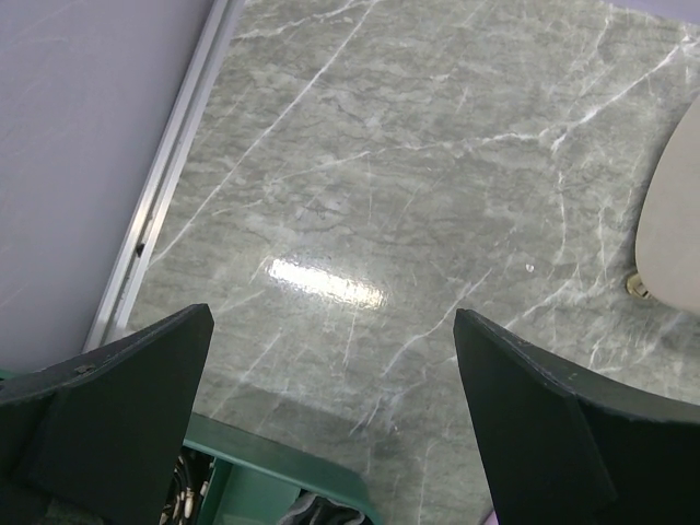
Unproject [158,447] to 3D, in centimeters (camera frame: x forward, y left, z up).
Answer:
(10.9, 4.9, -4.7)

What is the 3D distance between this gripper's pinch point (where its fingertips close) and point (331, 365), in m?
0.23

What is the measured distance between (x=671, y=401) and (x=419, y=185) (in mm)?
327

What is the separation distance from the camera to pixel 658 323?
0.37 m

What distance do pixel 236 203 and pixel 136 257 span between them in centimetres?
11.4

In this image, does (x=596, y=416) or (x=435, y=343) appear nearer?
(x=596, y=416)

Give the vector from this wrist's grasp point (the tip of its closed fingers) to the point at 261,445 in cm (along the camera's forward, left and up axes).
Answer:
(18.1, 6.1, -12.2)

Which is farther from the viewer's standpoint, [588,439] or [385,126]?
[385,126]

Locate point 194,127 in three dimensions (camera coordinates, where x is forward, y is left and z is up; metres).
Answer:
(0.396, 0.144, 0.128)

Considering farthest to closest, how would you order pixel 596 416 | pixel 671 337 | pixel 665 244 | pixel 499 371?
pixel 671 337 → pixel 665 244 → pixel 499 371 → pixel 596 416

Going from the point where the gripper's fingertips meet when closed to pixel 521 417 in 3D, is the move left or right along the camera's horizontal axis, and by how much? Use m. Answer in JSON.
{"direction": "right", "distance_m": 0.044}

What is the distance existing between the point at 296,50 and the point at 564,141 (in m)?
0.26

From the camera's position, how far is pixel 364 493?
303 millimetres

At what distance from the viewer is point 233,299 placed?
0.37m

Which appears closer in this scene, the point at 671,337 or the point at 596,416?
the point at 596,416

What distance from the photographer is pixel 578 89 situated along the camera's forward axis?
0.40 metres

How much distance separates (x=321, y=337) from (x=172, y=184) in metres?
0.20

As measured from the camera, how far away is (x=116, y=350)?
9.9 centimetres

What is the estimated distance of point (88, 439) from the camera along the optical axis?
0.263 feet

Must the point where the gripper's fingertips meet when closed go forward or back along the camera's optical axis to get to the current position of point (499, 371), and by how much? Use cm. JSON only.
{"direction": "back", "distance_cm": 4.4}

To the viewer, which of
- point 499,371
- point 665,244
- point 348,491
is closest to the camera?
point 499,371

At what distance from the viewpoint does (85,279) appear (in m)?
0.38

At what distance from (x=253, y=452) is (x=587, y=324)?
29.3 cm

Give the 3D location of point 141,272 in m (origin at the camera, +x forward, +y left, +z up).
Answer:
(0.381, 0.185, -0.007)

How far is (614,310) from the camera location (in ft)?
1.21

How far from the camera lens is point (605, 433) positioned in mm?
62

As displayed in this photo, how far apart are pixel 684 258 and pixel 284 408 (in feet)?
1.03
